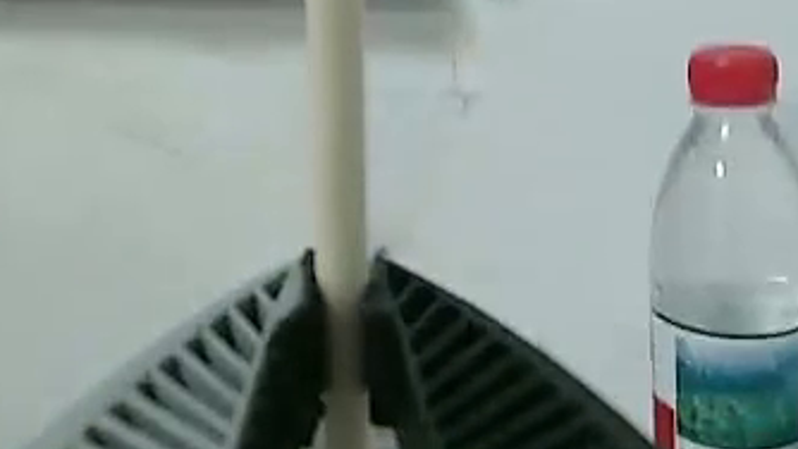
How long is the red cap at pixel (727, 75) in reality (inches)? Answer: 1.2 in.
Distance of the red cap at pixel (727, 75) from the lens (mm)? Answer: 390 mm.
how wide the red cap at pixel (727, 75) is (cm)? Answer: 2.2 cm.
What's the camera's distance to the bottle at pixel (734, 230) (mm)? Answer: 397 mm.
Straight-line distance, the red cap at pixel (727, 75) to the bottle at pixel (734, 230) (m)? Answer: 0.058 m.
